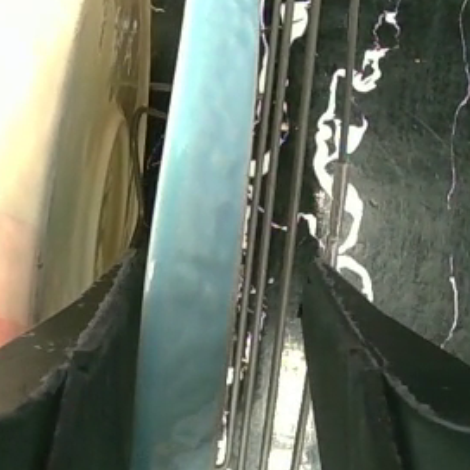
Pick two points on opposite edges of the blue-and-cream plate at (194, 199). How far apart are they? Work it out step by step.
Physical size ≈ 1.5 cm
Edge pixels: (151, 236), (239, 245)
Size in pixels = √((239 − 151)² + (245 − 236)²) = 88 px
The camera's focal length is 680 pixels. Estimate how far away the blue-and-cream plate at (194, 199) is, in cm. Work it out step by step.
Depth = focal length × physical size ÷ size in pixels = 680 × 1.5 ÷ 88 = 11.6 cm
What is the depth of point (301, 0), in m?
0.321
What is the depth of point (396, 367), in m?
0.087
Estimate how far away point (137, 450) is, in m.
0.116
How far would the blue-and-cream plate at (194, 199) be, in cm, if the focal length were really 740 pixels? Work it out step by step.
Depth = focal length × physical size ÷ size in pixels = 740 × 1.5 ÷ 88 = 12.6 cm
